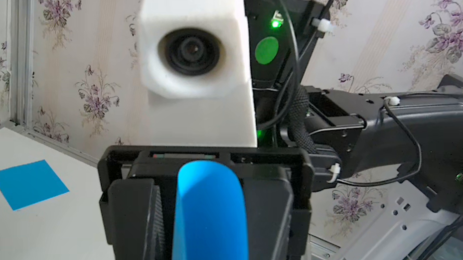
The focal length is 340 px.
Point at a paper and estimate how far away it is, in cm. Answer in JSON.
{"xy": [27, 184], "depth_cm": 71.4}
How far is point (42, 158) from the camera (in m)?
0.79
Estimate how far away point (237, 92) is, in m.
0.12
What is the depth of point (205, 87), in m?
0.12
